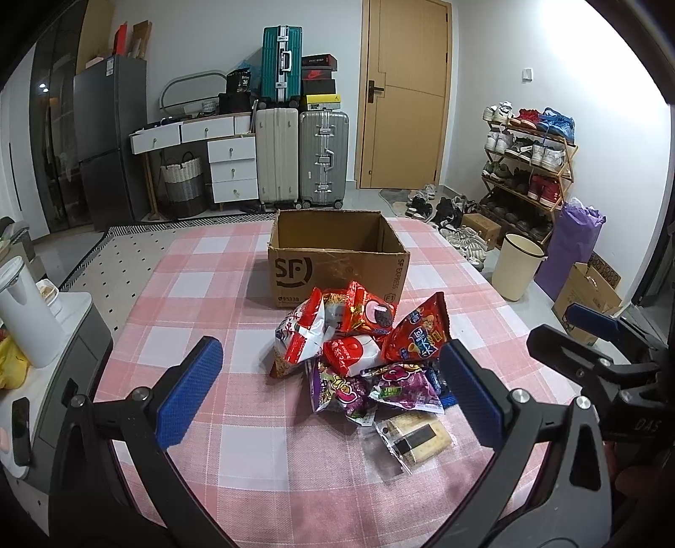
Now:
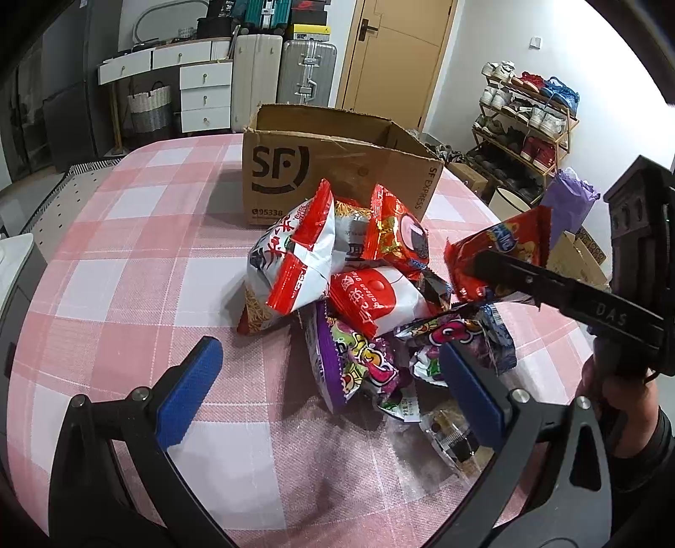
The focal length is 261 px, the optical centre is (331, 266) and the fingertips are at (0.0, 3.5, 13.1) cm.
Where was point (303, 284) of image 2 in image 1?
[304, 348]
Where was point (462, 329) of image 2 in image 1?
[402, 370]
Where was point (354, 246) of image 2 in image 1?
[339, 323]
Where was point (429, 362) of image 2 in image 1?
[381, 390]
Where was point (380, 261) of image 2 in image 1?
[356, 331]
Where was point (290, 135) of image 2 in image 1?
[298, 251]
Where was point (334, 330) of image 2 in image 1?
[323, 373]
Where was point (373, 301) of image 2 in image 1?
[346, 355]
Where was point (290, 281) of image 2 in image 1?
[297, 347]
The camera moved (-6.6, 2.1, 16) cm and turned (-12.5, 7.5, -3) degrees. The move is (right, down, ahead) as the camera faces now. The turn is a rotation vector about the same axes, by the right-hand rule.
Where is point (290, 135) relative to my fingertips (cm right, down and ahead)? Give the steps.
In image 1: (298, 251)
Lens distortion: too large to triangulate
Depth by eye ≈ 27.2 cm
Right of the camera ≈ -4.7 cm
Down from the camera ≈ -15.1 cm
Offset = (right, down, depth) - fingertips = (-4.7, -15.1, 27.2) - (0.0, 3.5, 13.1) = (-4.7, -18.6, 14.1) cm
Is that point where the fingertips would close? no
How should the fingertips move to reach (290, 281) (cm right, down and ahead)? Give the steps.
In image 1: (297, 347)
Lens distortion: too large to triangulate
Depth by eye ≈ 18.3 cm
Right of the camera = (x - centre x) · depth / focal length = (290 - 331) · 18.3 / 261 = -2.9 cm
Down from the camera = (y - centre y) · depth / focal length = (281 - 266) · 18.3 / 261 = 1.1 cm
Offset = (right, down, depth) - fingertips = (-2.9, 1.1, 18.3) - (0.0, 3.5, 13.1) = (-2.9, -2.4, 5.2) cm
Is that point where the fingertips would close? no
